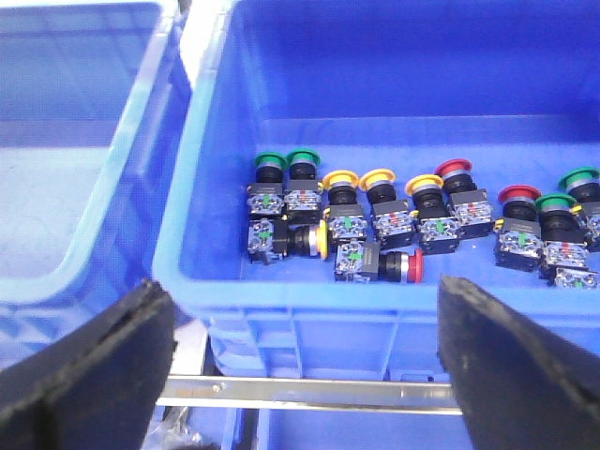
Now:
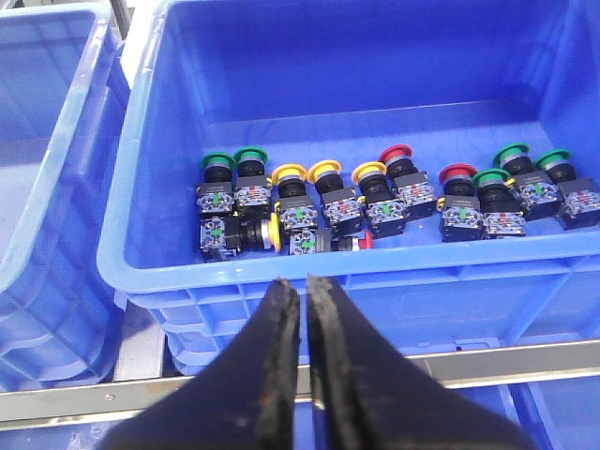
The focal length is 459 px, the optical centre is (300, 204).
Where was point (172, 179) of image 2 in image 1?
[226, 180]
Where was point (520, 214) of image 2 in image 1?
[584, 245]
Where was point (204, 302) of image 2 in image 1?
[253, 317]
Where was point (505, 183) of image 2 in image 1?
[571, 210]
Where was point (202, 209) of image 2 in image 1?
[252, 210]
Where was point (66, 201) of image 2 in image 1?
[124, 199]
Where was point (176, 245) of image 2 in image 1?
[225, 243]
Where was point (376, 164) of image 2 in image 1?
[432, 177]
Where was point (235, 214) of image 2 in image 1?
[284, 217]
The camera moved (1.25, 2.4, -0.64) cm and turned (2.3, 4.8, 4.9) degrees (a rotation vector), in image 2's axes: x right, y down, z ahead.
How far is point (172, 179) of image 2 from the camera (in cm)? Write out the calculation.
Same point in image 1: (226, 180)
Lens distortion: small
With the camera's turn undone = (226, 180) rotated by (-2.3, -4.8, -4.9) degrees = (185, 206)
Shift in y = 206 − 179 = 27 px
Pixels from centre = 206 − 204 = 2 px
Depth = (focal length × move down − pixels from centre × move ahead) / shift = (459 × 2.4 − 2 × (-0.64)) / 27 = (1101.6 − (-1.28)) / 27 = 1102.88 / 27 = 40.8 cm
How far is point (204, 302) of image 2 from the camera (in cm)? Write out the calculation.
Same point in image 1: (253, 317)
Lens distortion: small
With the camera's turn undone = (253, 317) rotated by (-2.3, -4.8, -4.9) degrees = (224, 344)
Shift in y = 344 − 302 = 42 px
Pixels from centre = 344 − 204 = 140 px
Depth = (focal length × move down − pixels from centre × move ahead) / shift = (459 × 2.4 − 140 × (-0.64)) / 42 = (1101.6 − (-89.6)) / 42 = 1191.2 / 42 = 28.4 cm
